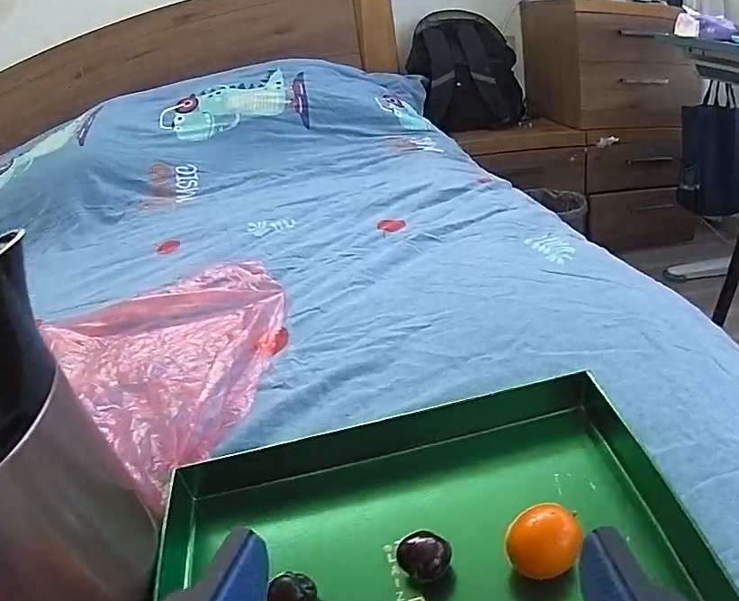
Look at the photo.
- farthest of point (564, 10) and point (230, 303): Point (564, 10)
- farthest of point (179, 124) and point (476, 65): Point (476, 65)
- farthest of point (1, 327) and point (314, 451): Point (314, 451)
- depth of point (419, 535): 27.8cm
- 3D dist point (564, 10) to point (1, 327): 168.0cm
